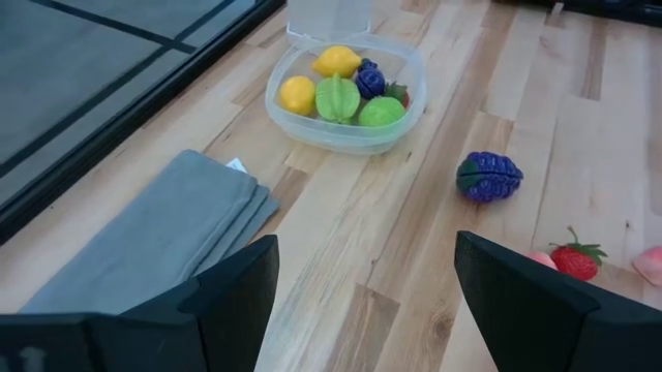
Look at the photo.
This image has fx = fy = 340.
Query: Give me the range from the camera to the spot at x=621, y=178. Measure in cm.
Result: Roughly 34.6 centimeters
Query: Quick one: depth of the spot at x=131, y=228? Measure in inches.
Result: Roughly 12.4 inches
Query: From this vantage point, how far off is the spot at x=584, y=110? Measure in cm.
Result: Roughly 40.6 centimeters
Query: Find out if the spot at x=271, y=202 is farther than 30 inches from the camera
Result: No
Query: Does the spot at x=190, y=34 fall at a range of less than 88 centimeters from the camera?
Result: No
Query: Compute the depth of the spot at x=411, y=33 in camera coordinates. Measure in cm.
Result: Roughly 51.0 centimeters
